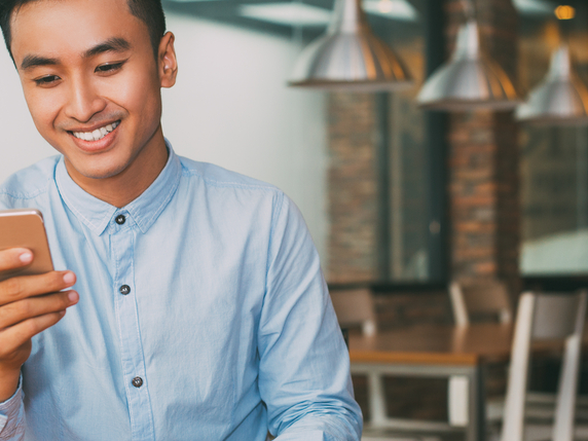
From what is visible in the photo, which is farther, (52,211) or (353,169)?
(353,169)

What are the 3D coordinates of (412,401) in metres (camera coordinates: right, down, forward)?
(0.62, 0.94, 5.62)

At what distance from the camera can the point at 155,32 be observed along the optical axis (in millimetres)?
1372

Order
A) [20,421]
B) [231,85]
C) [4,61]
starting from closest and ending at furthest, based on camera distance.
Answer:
[20,421], [4,61], [231,85]

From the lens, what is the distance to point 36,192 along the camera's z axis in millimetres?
1453

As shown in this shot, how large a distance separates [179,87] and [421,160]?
1.88 m

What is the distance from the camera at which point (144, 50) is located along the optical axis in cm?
133

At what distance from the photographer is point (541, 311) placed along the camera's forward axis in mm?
3213

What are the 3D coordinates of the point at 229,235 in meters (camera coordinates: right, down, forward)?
(-0.08, 0.02, 1.43)

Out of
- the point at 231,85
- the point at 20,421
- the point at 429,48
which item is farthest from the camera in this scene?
the point at 429,48

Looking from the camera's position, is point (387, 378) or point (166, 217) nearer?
point (166, 217)

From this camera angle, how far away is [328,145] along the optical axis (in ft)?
17.5

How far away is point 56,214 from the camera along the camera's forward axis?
4.68 feet

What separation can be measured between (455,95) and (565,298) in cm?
103

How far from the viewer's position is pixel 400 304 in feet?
18.3

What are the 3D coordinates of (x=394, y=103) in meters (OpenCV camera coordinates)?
(0.53, -0.62, 5.69)

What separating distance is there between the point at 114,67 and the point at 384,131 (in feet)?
14.4

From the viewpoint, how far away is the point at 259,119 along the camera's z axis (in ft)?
16.1

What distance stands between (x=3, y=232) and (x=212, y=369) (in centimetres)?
42

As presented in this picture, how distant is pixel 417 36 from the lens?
232 inches

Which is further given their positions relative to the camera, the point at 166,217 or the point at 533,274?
the point at 533,274

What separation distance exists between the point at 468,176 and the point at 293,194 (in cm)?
122

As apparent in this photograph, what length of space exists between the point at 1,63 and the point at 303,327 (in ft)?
8.46
